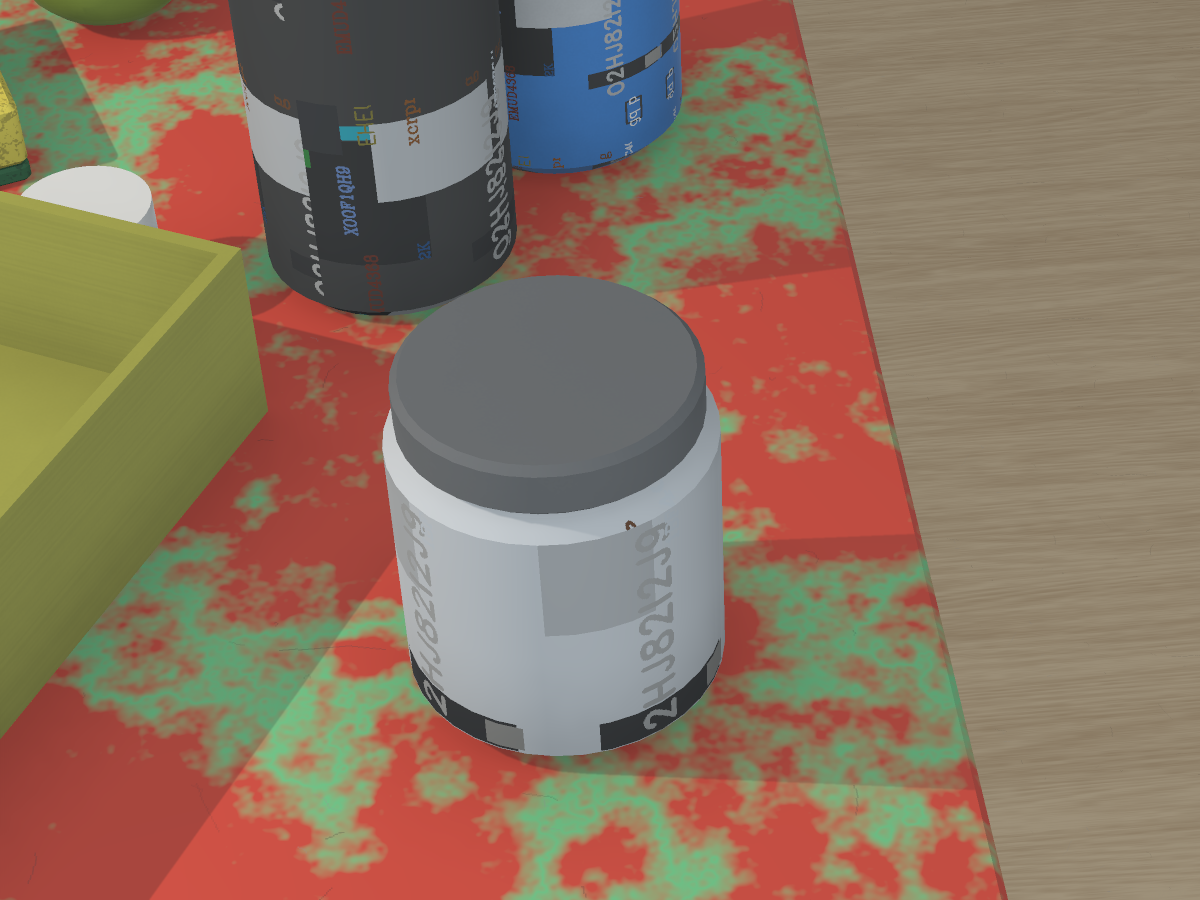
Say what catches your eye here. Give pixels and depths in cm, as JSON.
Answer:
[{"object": "jar", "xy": [557, 514], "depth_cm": 60.2}]

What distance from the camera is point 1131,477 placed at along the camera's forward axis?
5.794ft

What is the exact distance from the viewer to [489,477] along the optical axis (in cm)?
59.5

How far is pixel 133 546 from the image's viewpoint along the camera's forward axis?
0.709 meters

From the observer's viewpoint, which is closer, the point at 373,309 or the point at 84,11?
the point at 373,309

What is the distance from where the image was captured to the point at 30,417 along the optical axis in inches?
30.01

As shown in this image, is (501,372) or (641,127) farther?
(641,127)

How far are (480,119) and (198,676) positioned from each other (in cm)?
18.9

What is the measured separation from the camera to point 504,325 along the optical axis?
2.072 feet

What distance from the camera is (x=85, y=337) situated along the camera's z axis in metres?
0.771

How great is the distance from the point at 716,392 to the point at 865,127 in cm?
137.1

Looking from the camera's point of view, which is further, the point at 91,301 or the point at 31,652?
the point at 91,301

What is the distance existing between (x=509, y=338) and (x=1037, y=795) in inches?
39.28

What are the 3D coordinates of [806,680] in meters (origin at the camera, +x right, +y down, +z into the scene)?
(0.053, 0.059, 0.672)

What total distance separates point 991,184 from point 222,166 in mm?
1251

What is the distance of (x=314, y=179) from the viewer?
0.760 metres

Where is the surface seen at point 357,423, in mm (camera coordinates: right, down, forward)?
(-71, -8, 758)

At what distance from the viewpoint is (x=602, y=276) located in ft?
2.646
